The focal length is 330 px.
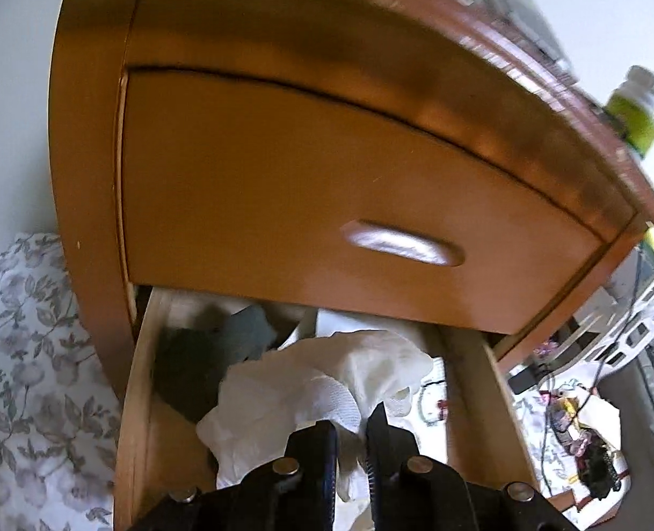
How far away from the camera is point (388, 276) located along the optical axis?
0.24 metres

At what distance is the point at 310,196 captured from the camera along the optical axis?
0.621 ft

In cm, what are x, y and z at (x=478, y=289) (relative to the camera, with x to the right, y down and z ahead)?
(13.0, 1.8, 26.2)

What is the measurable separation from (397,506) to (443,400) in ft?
0.84

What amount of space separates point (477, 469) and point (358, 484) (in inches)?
11.07

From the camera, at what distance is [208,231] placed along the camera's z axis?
19.6 cm

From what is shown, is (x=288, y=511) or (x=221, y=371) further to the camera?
(x=221, y=371)

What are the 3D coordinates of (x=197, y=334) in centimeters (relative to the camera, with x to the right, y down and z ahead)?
(-11.3, 5.7, 26.6)

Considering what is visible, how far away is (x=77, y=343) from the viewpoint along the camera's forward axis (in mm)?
406

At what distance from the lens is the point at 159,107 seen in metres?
0.14

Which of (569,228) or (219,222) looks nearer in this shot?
(219,222)

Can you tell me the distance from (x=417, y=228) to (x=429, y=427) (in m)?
0.19

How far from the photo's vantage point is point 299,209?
19.4 cm

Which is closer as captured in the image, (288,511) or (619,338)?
(288,511)

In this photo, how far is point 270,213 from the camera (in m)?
0.19

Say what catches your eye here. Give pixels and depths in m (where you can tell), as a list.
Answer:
- green bottle (640, 110)
- nightstand (294, 175): 0.178 m

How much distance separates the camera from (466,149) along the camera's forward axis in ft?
0.57

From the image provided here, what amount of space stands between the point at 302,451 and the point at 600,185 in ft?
0.88
